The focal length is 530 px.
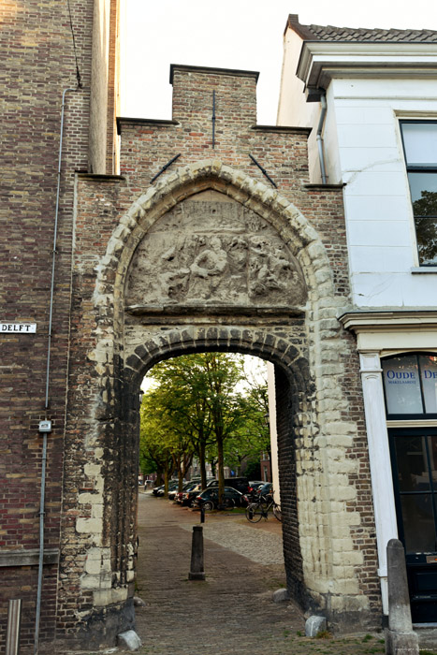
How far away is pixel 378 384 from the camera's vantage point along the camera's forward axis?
310 inches

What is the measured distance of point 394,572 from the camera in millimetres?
5953

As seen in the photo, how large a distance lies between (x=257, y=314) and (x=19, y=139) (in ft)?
15.3

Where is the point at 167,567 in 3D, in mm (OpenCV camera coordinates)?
(-1155, 5488, 12211)

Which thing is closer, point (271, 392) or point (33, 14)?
point (33, 14)

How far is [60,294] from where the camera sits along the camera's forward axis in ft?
25.9

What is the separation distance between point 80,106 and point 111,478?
5862 mm

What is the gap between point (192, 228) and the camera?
870 centimetres

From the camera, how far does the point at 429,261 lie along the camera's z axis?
8562 mm

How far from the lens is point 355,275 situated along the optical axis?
8.32 metres

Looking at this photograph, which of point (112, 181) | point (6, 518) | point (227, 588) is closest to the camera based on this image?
point (6, 518)

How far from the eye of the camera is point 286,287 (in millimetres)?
8594

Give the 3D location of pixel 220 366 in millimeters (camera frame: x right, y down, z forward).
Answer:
(92, 1913, 26312)

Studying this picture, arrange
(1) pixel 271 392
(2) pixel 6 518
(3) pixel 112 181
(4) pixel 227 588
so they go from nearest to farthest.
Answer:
(2) pixel 6 518, (3) pixel 112 181, (4) pixel 227 588, (1) pixel 271 392

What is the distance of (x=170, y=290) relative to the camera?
831cm

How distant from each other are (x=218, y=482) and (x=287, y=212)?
21.3 meters

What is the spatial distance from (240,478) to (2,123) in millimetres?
27916

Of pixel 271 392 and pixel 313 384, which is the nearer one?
pixel 313 384

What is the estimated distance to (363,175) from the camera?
8.73 meters

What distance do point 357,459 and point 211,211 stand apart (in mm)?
4531

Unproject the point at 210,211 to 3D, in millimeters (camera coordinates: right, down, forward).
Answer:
(-139, -1912, 8836)

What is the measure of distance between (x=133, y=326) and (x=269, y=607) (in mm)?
5033
